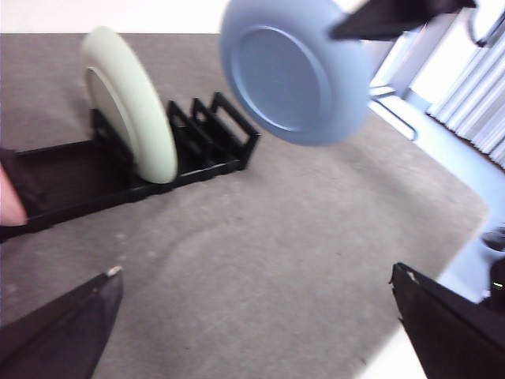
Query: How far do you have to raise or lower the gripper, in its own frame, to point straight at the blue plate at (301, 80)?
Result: 1.8 inches up
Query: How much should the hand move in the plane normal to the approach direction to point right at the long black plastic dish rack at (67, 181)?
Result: 9.8 inches to the left / 3.3 inches down
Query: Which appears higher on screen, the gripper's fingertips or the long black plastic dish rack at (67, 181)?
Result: the long black plastic dish rack at (67, 181)
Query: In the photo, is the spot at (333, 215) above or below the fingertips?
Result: above
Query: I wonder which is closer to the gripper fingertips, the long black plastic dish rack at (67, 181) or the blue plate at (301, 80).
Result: the blue plate
